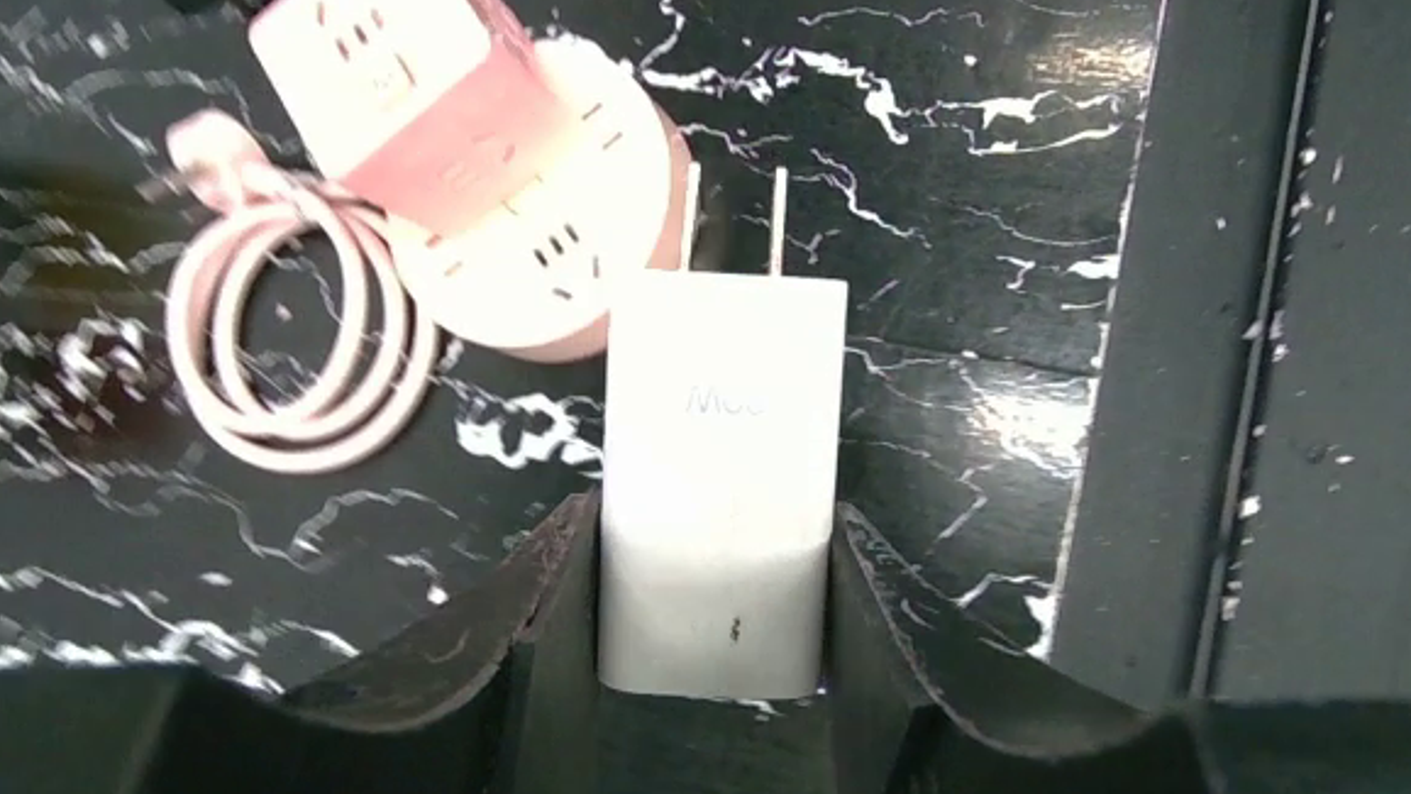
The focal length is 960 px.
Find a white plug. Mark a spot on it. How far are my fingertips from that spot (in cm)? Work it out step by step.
Where the fingertips would meet: pixel (721, 518), depth ≈ 14.9 cm
White plug: pixel (726, 362), depth ≈ 12.7 cm
Ahead = object depth − fingertip depth = 12.7 − 14.9 = -2.2 cm
Right of the fingertips ≈ 0.1 cm
Down from the fingertips ≈ -2.4 cm
Straight-line distance = √(ahead² + right² + down²) = √((-2.2)² + 0.1² + (-2.4)²) = 3.3 cm
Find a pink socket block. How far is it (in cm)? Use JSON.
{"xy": [401, 69], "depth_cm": 24.9}
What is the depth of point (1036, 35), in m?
0.292
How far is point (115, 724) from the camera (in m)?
0.033
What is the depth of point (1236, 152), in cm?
28.4
